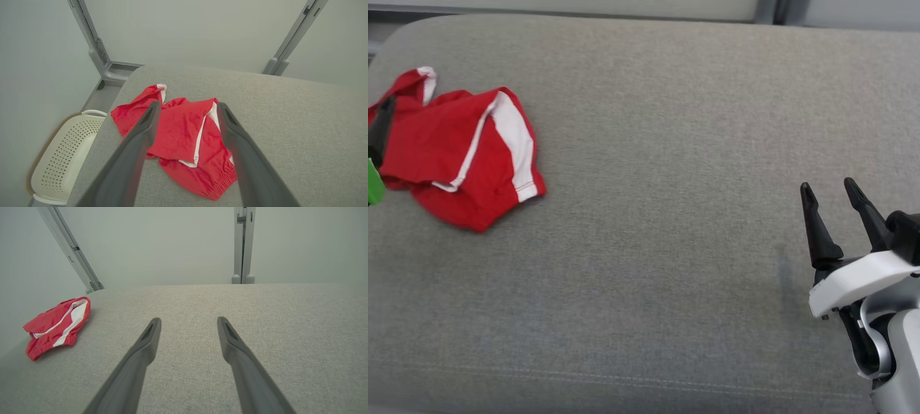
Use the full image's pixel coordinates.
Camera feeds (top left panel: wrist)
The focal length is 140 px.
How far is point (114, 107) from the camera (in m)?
0.350
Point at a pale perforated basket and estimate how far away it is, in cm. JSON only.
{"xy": [63, 152], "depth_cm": 53.4}
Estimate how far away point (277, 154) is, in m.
0.281
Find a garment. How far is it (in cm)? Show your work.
Pixel: (178, 129)
Opposite edges: (159, 164), (211, 99)
Size in pixels = √((211 - 159)² + (164 - 99)²) = 83 px
Actual size ≈ 16.4 cm
Depth = focal length × actual size / size in pixels = 140 × 16.4 / 83 = 27.7 cm
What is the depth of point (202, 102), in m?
0.294
